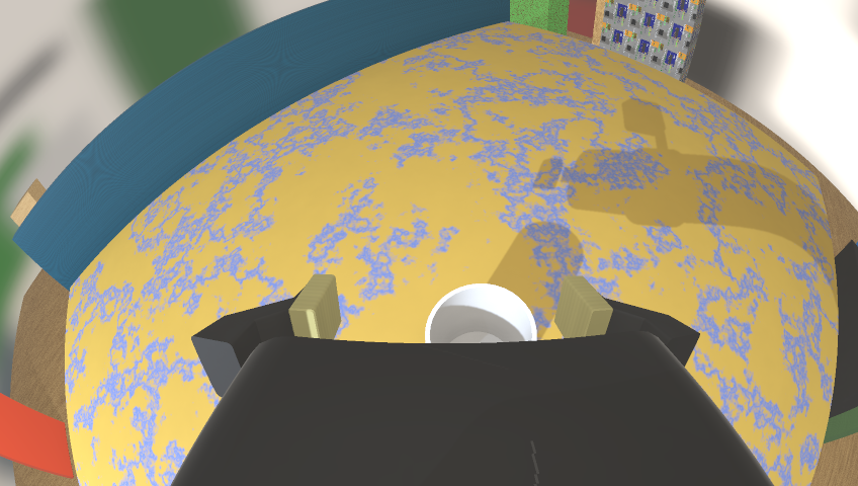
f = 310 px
What forward advance puts the fingertips level with the mug near (480, 317)? Round it. 10 centimetres.
What forward advance puts the fingertips level with the point at (362, 163)? Round it. 34 centimetres.
What forward advance puts the fingertips level with the point at (627, 227)? Round it. 20 centimetres.
What forward advance puts the fingertips level with the point at (686, 271)? Round it. 14 centimetres.
wrist view, how much up or down to line the jaws with the point at (362, 163)? Round it. 2 centimetres up.
what correction lines the end effector up with the mug near (480, 317)? horizontal and vertical
Round it. 3 centimetres right / 8 centimetres down.
